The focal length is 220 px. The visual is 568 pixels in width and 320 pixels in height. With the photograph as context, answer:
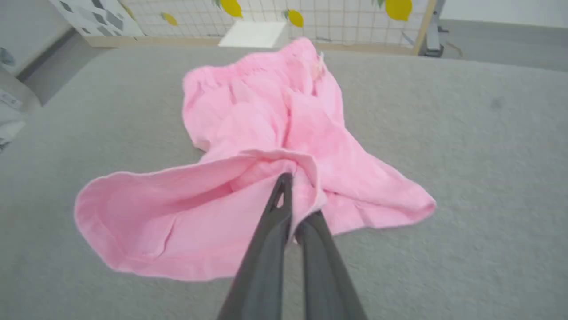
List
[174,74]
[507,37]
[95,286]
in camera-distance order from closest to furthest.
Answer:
[95,286], [174,74], [507,37]

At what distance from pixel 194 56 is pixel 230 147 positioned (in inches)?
11.60

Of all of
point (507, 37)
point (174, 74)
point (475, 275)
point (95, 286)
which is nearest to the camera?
point (475, 275)

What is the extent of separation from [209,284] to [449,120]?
0.295 m

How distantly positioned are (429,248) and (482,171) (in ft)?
0.304

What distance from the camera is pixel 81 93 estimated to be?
406mm

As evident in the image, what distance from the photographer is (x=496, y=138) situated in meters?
0.216

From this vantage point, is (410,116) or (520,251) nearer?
(520,251)

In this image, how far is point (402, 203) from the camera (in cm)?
18.4

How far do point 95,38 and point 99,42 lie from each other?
2.8cm

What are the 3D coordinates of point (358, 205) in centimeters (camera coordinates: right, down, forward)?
(6.5, 4.1, 19.4)

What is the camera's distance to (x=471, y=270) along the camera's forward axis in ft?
0.541

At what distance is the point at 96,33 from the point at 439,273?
69.93 inches

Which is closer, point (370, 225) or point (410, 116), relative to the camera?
point (370, 225)

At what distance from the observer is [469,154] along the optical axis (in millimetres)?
212

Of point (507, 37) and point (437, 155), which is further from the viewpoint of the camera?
point (507, 37)

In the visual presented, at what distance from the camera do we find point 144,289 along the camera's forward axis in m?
0.204

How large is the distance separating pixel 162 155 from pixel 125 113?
0.131 m

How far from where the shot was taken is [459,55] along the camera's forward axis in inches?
31.22

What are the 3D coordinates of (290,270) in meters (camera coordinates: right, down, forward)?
(0.005, 0.094, 0.184)

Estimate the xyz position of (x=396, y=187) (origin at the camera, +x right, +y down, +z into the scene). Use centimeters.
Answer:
(9.7, 2.5, 19.1)

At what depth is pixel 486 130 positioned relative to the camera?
22.3cm

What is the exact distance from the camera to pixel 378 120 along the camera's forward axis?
0.824 feet
